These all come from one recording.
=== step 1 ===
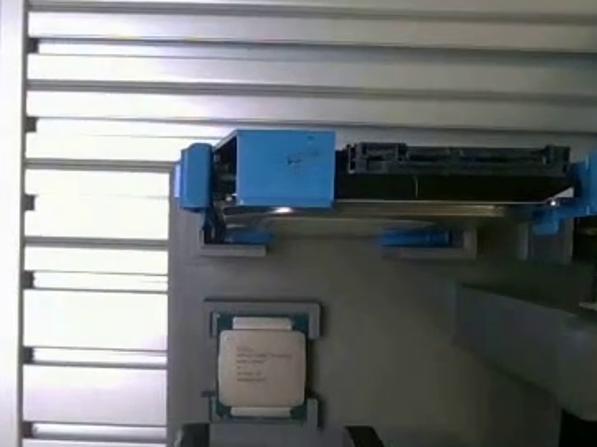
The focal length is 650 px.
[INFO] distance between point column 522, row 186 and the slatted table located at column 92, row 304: 22.3 cm
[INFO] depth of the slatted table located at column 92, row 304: 32.3 cm
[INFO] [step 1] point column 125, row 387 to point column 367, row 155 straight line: 20.7 cm
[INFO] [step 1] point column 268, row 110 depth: 33.4 cm
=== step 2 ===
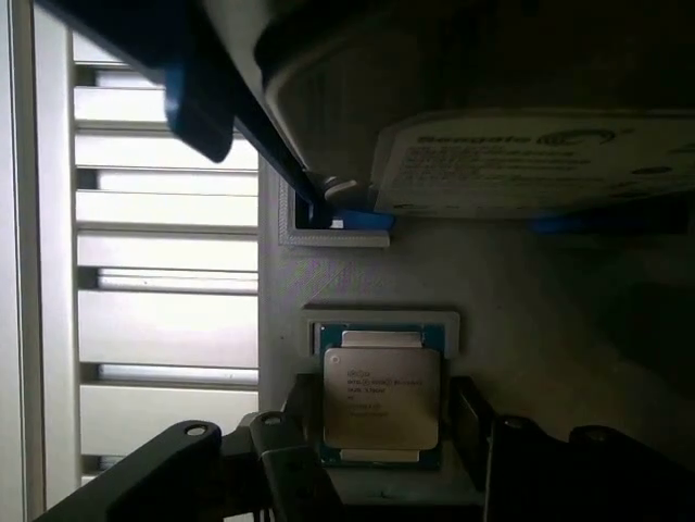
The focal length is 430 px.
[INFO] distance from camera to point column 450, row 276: 16.2 cm
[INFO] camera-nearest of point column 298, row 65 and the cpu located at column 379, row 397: Point column 298, row 65
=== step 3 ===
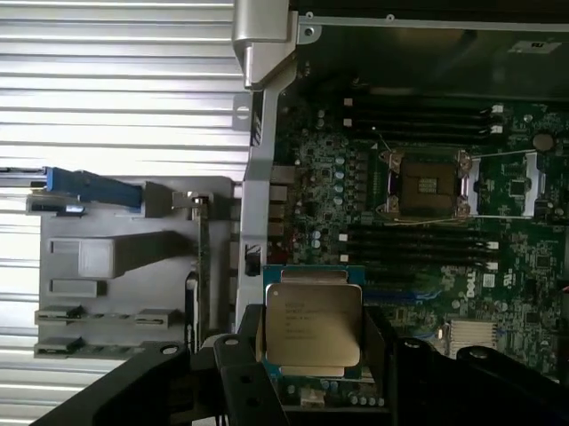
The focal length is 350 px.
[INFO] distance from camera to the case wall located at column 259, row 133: 23.6 cm
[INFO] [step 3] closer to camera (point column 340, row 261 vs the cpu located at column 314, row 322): The cpu located at column 314, row 322
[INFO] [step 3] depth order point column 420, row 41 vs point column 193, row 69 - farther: Point column 193, row 69
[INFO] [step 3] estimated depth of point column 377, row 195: 36.5 cm
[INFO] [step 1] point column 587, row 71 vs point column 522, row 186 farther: Point column 587, row 71
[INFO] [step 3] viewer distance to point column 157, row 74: 39.5 cm
